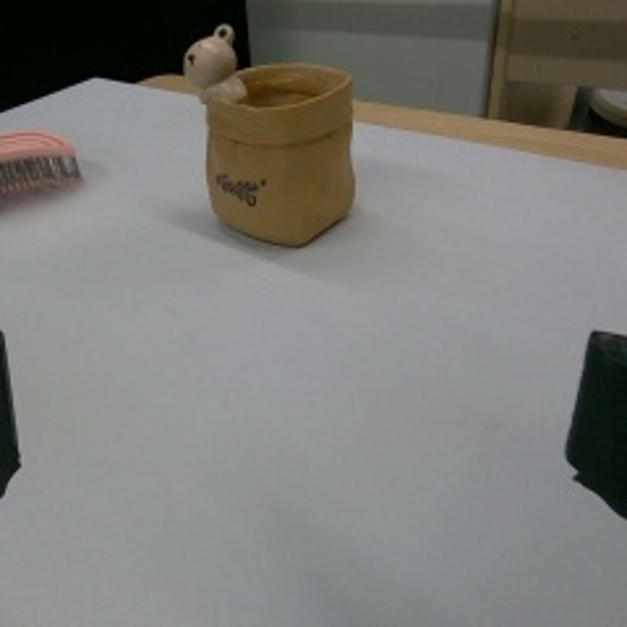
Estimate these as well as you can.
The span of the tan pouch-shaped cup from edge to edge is 7.7 cm.
